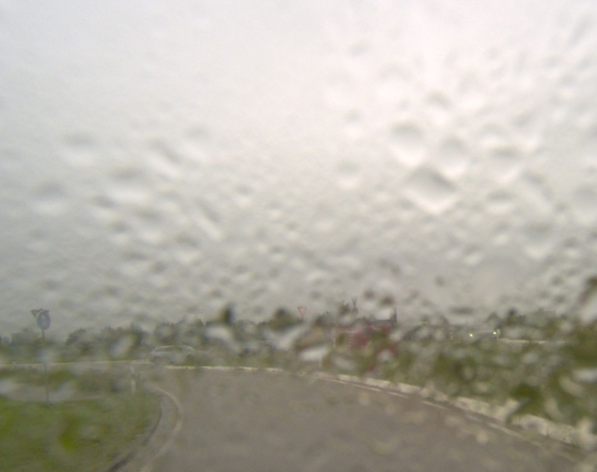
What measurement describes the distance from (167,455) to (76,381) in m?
15.8

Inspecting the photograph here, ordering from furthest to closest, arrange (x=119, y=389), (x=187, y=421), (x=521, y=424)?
(x=119, y=389)
(x=187, y=421)
(x=521, y=424)

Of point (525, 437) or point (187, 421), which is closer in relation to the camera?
point (525, 437)

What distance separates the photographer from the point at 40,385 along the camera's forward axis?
1002 inches

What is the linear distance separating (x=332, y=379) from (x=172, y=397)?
5.63 m

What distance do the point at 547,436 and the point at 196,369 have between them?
1108 inches

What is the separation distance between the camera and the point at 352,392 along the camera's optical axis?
13.1 meters

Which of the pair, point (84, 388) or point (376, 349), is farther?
point (376, 349)

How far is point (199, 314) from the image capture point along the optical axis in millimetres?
54728

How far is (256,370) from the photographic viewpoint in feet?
81.5

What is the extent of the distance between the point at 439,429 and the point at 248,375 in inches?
648

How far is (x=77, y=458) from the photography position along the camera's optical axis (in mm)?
8034

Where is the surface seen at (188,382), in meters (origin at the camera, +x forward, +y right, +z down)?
(22.56, -5.09, 6.96)

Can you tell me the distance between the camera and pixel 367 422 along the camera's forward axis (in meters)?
8.38

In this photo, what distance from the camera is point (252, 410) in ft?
38.7

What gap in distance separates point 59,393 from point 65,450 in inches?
521

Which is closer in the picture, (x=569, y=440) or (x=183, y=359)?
(x=569, y=440)

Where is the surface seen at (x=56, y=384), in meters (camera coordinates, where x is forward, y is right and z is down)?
(23.47, -11.01, 7.10)

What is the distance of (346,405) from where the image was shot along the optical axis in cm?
1089

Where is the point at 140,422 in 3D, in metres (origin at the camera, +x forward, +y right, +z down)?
(11.36, -3.71, 4.47)

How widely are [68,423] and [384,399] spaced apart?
7.83m

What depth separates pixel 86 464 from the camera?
7503 millimetres

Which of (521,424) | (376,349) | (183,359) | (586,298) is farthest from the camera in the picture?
(183,359)
